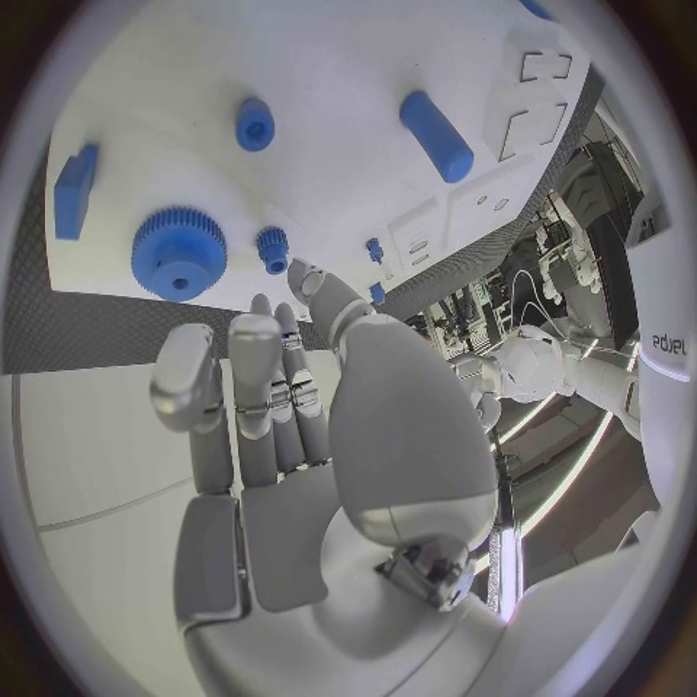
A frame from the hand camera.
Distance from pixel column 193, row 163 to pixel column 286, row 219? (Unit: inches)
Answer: The straight-line distance between pixel column 286, row 219 and pixel column 193, row 163 is 2.8 inches.
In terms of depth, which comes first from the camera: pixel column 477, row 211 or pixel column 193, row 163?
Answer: For pixel column 477, row 211 versus pixel column 193, row 163, closer to the camera is pixel column 193, row 163.
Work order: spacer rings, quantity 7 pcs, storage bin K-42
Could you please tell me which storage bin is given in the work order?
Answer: Bin K-42
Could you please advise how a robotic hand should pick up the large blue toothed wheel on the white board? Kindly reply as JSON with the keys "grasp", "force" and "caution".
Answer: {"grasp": "Hold the rim from opposite sides with the fingers and thumb", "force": "gentle but firm", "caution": "Lift straight away from the board and avoid scraping the teeth"}
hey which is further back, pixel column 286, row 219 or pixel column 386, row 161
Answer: Between pixel column 286, row 219 and pixel column 386, row 161, the greater distance from the camera belongs to pixel column 286, row 219.
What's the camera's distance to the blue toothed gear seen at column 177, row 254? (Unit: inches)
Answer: The camera sees the blue toothed gear seen at column 177, row 254 at a depth of 3.2 inches.
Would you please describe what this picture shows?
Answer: A grey and white robotic hand reaches towards a white board holding blue gears and other blue parts, with a robot arm and equipment in the background.
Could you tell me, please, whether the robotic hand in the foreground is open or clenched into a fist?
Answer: It is open.
